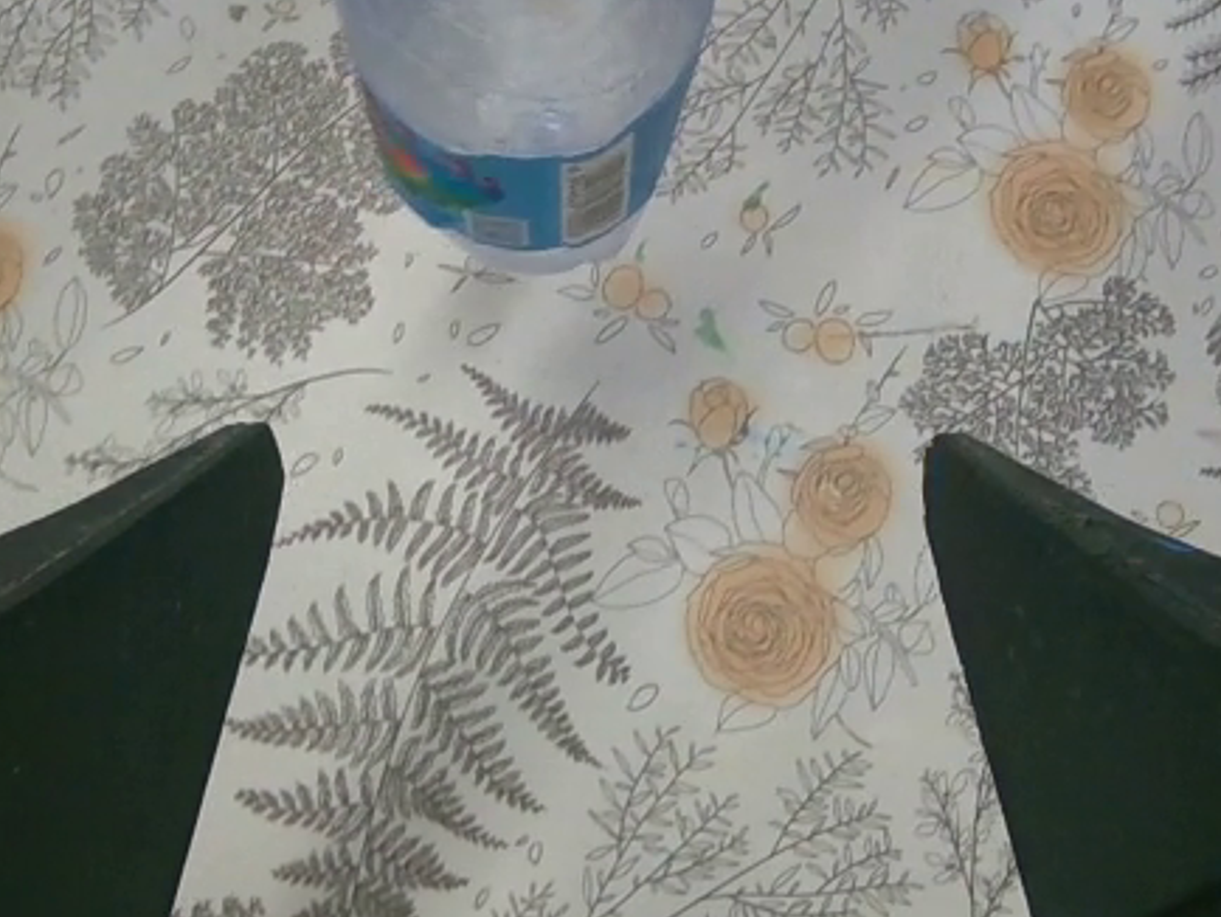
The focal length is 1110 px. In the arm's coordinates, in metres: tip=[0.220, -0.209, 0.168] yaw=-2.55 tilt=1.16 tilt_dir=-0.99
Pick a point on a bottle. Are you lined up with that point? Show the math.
Bottle: at (547, 136)
Where the gripper would land if lowered straight down: (584, 547)
Error right in the image: about -0.008 m
Error up in the image: about 0.050 m
Image right, in the arm's axes = (cos(yaw), sin(yaw)) = (cos(-2.55), sin(-2.55)) = (-0.830, -0.558)
Image up, in the arm's axes = (-sin(yaw), cos(yaw)) = (0.558, -0.830)
Move = error right * image right + error up * image up = -0.008 * (-0.830, -0.558) + 0.050 * (0.558, -0.830) = (0.035, -0.037) m
New position = tip + move = (0.220, -0.209) + (0.035, -0.037) = (0.255, -0.246) m
Length of the move = sqrt(0.035^2 + (-0.037)^2) = 0.051 m
Lined up (within 0.02 m)? 0.051 >= 0.02, so no
